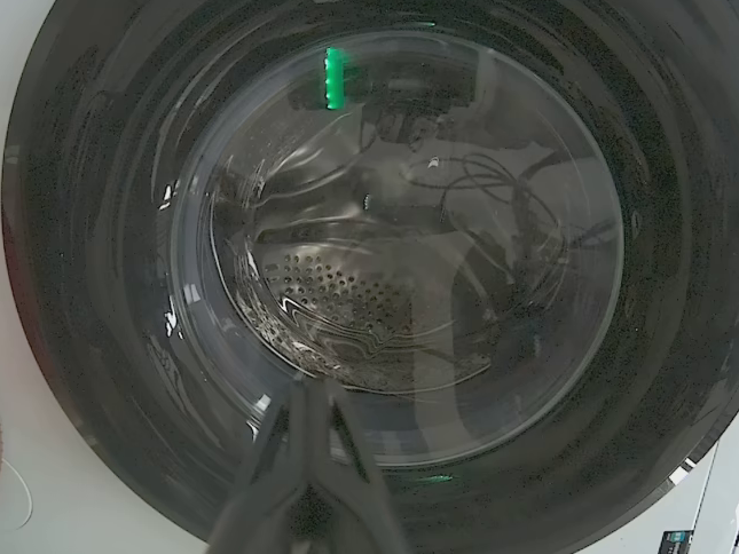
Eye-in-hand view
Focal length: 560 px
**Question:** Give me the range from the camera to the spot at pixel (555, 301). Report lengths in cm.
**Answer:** 36.0 cm.

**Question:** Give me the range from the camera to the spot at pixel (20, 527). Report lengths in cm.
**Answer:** 45.7 cm.

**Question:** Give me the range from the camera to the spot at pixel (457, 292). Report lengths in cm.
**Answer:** 37.5 cm.

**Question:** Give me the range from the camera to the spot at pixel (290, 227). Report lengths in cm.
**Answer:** 36.7 cm.

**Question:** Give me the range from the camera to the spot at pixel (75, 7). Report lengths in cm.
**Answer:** 26.7 cm.

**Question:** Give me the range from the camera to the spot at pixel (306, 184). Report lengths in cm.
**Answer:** 35.5 cm.

